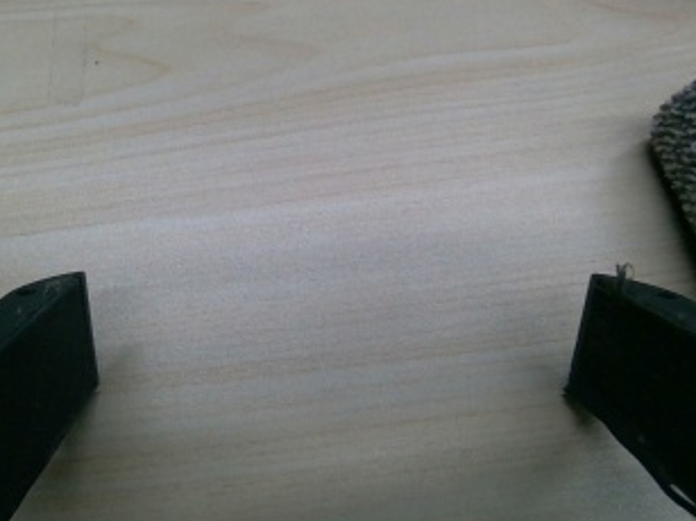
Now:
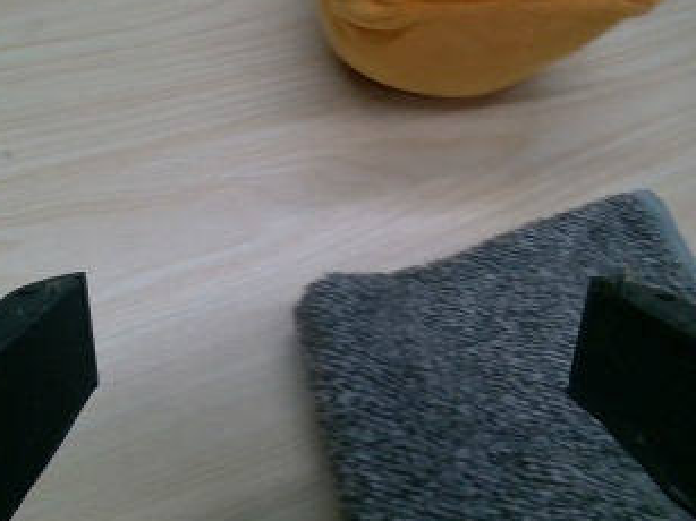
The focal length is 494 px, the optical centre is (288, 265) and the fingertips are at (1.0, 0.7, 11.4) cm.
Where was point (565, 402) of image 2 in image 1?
out of view
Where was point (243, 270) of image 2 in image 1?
[561, 72]
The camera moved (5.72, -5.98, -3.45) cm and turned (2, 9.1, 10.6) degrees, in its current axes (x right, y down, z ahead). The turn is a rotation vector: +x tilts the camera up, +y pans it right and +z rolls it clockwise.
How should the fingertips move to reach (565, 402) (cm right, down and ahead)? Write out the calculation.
Same point in image 1: out of view, so can't triangulate
Depth by eye: about 15.1 cm
Right of the camera = (x - centre x) * depth / focal length = (565 - 288) * 15.1 / 494 = 8.5 cm
Down from the camera = (y - centre y) * depth / focal length = (402 - 265) * 15.1 / 494 = 4.2 cm
Offset = (right, down, depth) - fingertips = (8.5, 4.2, 15.1) - (1.0, 0.7, 11.4) = (7.5, 3.5, 3.7) cm
Is that point where the fingertips would close? no
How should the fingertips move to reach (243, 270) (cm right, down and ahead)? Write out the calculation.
Same point in image 1: (561, 72)
Lens distortion: small
Corrected for the turn = (561, 72) rotated by (-2, -9.1, -10.6) degrees = (429, 67)
Parallax in y = 67 - 270 = -203 px
Pixels from centre = 67 - 265 = -198 px
Depth = (focal length * move down - pixels from centre * move ahead) / parallax = (494 * (-5.98) - (-198) * (-3.45)) / (-203) = (-2954.12 - 683.1) / (-203) = -3637.22 / (-203) = 17.9 cm
Right of the camera = (x - centre x) * depth / focal length = (243 - 288) * 17.9 / 494 = -1.6 cm
Down from the camera = (y - centre y) * depth / focal length = (270 - 265) * 17.9 / 494 = 0.2 cm
Offset = (right, down, depth) - fingertips = (-1.6, 0.2, 17.9) - (1.0, 0.7, 11.4) = (-2.6, -0.5, 6.5) cm
Is that point where the fingertips would close? no
